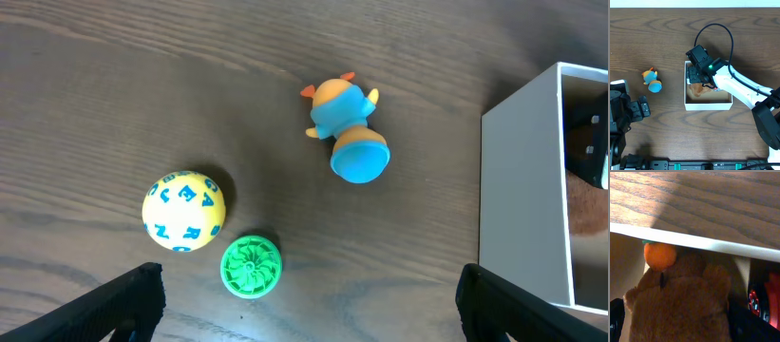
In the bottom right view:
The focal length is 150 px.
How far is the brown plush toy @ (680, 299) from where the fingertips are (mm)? 20
